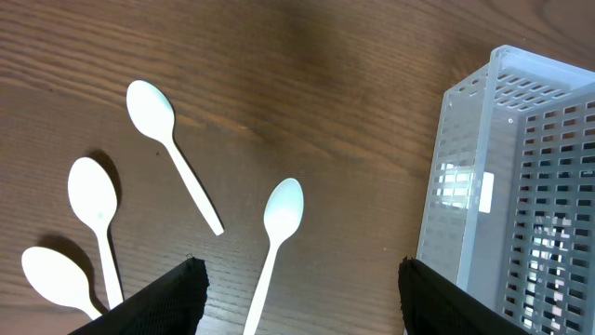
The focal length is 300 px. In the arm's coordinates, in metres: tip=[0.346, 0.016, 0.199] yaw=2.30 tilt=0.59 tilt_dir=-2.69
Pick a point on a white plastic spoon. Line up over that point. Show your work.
White plastic spoon: at (284, 209)
Going straight down, the gripper lands at: (260, 223)
Gap right in the picture ≈ 0.023 m
Gap up in the picture ≈ 0.013 m
Picture right, in the arm's axes = (cos(yaw), sin(yaw)) = (cos(2.30), sin(2.30)) = (-0.666, 0.746)
Picture up, in the arm's axes = (-sin(yaw), cos(yaw)) = (-0.746, -0.666)
Move = gap right * picture right + gap up * picture up = 0.023 * (-0.666, 0.746) + 0.013 * (-0.746, -0.666) = (-0.025, 0.008) m
New position = tip + move = (0.346, 0.016) + (-0.025, 0.008) = (0.321, 0.024) m
Length of the move = sqrt((-0.025)^2 + 0.008^2) = 0.026 m
Lined up before the move (within 0.02 m)? 0.026 >= 0.02, so no
